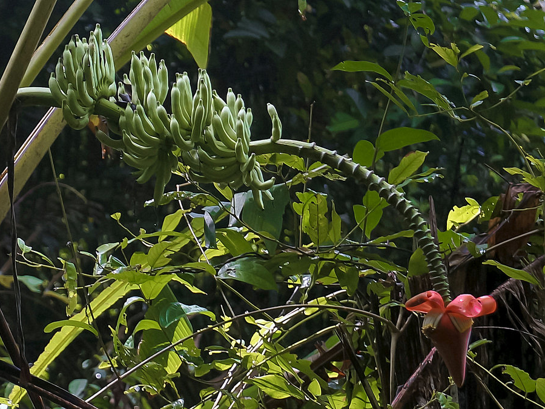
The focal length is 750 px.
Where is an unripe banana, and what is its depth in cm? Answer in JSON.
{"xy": [179, 108], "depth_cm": 144.7}
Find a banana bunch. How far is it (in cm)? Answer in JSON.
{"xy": [148, 122], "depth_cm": 142.2}
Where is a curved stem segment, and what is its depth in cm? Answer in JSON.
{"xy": [372, 185], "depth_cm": 145.7}
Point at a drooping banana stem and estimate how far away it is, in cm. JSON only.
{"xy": [197, 133], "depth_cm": 141.1}
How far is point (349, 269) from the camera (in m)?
1.726
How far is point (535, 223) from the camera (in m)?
1.850
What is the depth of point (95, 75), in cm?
146.4
